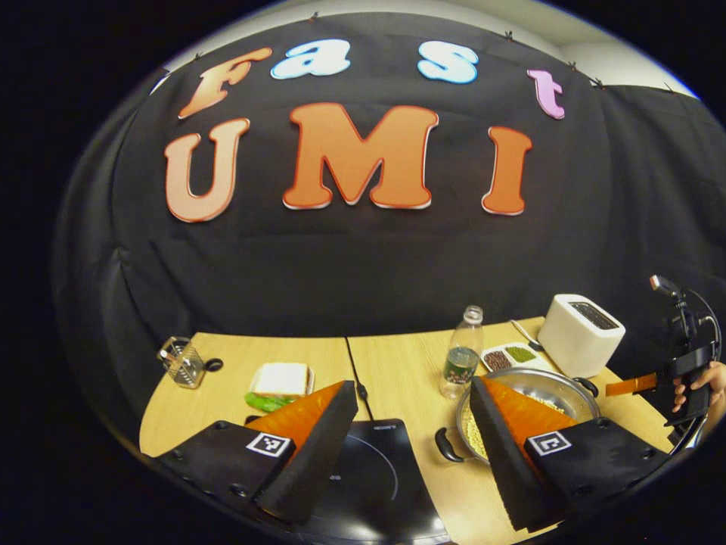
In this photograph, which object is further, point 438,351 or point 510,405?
point 438,351

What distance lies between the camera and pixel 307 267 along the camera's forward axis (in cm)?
57.0

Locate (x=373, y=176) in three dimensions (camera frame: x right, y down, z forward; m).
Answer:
(0.017, -0.239, 0.497)

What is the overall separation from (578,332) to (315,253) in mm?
639

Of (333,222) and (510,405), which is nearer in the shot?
(510,405)

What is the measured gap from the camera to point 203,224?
1.708ft

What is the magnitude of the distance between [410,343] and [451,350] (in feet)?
0.749

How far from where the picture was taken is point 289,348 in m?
0.568

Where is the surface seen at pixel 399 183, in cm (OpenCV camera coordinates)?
(7.5, -22.3, 49.8)

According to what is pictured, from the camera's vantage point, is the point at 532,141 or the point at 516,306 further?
the point at 516,306

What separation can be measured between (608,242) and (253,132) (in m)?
1.205

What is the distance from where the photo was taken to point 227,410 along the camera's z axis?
0.350 meters

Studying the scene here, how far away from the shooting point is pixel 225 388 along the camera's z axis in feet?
1.341

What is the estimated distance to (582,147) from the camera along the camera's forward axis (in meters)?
0.416

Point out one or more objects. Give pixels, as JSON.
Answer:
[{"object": "induction cooktop", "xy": [370, 477]}]

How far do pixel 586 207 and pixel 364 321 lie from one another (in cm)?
82.9

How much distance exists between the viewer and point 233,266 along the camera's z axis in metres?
0.567

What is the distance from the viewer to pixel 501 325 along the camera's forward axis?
2.067 feet
